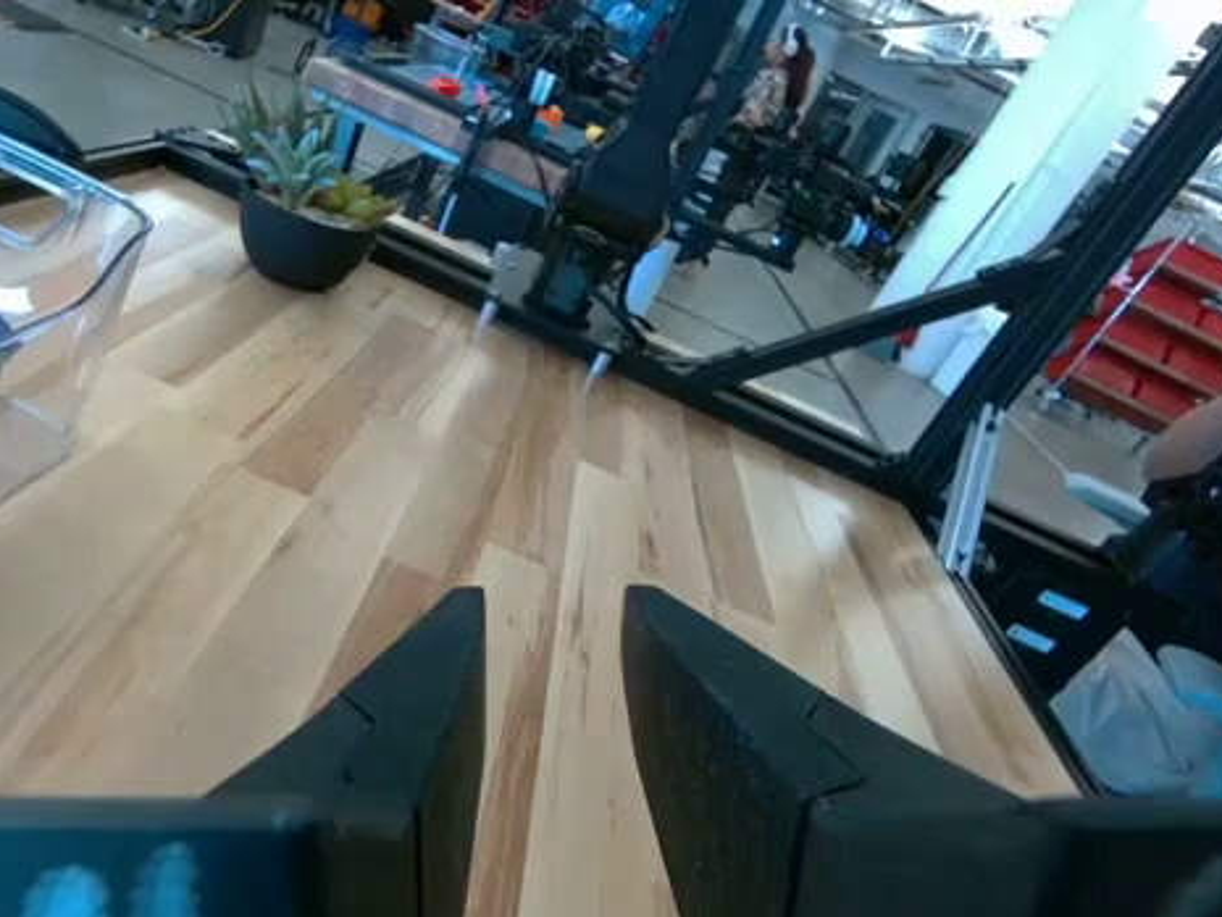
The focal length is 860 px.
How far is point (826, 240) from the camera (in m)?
3.966
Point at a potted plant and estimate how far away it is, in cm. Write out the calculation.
Pixel: (314, 214)
Edge pixels: (234, 121), (352, 268)
Span in pixels = √((352 − 234)² + (268 − 121)²) = 189 px
Physical span ≈ 13.5 cm
Depth = focal length × physical span ÷ span in pixels = 860 × 13.5 ÷ 189 = 61.4 cm
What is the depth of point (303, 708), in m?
0.306
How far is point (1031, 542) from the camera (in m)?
0.791
